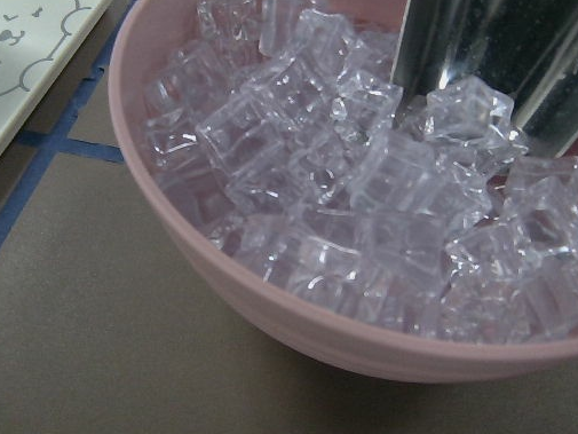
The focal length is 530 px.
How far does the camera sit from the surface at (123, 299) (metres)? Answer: That's 0.228 m.
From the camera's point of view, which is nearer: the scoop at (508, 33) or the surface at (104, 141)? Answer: The scoop at (508, 33) is nearer the lens.
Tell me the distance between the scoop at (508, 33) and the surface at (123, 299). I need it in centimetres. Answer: It comes to 19.5 cm.
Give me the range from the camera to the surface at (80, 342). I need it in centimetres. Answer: That's 21.6 cm.
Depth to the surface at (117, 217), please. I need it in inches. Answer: Looks like 9.9 in.
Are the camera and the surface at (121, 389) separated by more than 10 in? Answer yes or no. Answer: no
